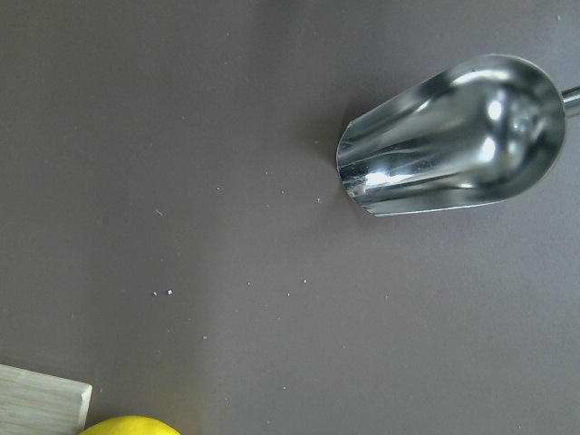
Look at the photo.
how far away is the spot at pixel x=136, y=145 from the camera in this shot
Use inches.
roughly 12.1 inches
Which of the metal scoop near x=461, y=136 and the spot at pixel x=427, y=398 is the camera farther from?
the spot at pixel x=427, y=398
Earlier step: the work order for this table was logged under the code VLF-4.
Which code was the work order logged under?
VLF-4
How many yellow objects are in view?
There is one yellow object in view.
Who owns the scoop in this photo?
I can't tell who owns the scoop from the photo.
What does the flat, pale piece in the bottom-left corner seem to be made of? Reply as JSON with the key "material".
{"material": "wood"}
